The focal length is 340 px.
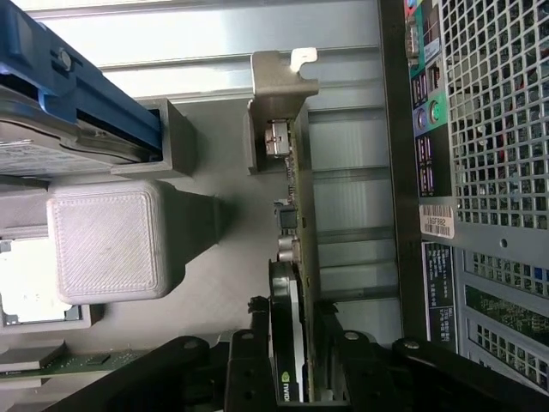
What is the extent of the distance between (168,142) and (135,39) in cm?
9.7

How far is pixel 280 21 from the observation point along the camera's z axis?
0.219m

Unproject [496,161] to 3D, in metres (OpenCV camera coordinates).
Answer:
(0.089, -0.019, 0.134)

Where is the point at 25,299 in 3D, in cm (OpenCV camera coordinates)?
(-14.8, 5.4, 20.0)

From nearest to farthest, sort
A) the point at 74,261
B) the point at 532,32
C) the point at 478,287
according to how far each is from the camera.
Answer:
the point at 74,261, the point at 532,32, the point at 478,287

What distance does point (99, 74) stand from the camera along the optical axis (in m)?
0.111

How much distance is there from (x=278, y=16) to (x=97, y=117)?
15.6 centimetres

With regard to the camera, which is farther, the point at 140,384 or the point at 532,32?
the point at 532,32

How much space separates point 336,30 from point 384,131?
7.3 centimetres

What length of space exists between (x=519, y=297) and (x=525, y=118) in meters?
0.079

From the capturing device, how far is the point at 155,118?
16.9cm

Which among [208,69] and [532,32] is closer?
[532,32]

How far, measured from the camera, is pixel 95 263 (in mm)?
77

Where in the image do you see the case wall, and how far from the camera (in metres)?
[429, 172], 0.190 metres

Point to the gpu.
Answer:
(295, 197)

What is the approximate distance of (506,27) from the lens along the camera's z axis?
0.402 ft

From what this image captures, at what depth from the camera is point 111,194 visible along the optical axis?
7.7 centimetres

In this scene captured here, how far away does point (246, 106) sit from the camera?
0.711ft

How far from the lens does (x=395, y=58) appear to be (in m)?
0.201
